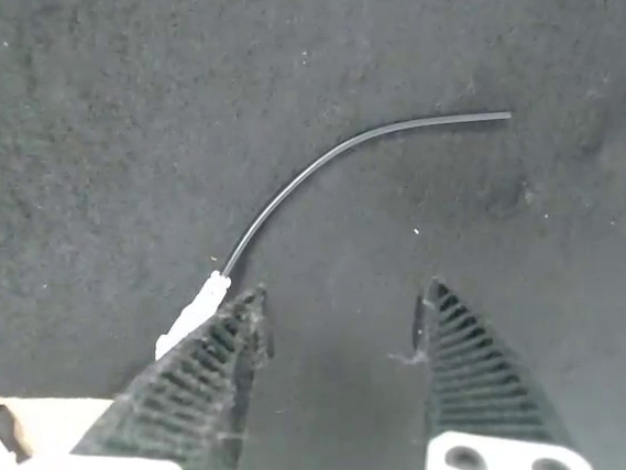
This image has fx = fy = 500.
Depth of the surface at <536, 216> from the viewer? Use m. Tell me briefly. The estimated depth of the surface at <536, 216> from the camera is 0.202 m.
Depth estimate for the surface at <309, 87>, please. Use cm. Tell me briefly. Measured from the camera, the surface at <309, 87> is 17.4 cm away.
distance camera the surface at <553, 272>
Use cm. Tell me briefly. Relative to the camera, the surface at <553, 272> sits at a depth of 21.1 cm.
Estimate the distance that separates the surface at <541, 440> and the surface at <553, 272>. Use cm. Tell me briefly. The real-world distance between the surface at <541, 440> and the surface at <553, 272> is approximately 14.6 cm.
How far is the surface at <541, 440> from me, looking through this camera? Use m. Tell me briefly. In camera coordinates, the surface at <541, 440> has a depth of 0.081 m.
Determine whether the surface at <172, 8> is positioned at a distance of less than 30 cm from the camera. Yes.
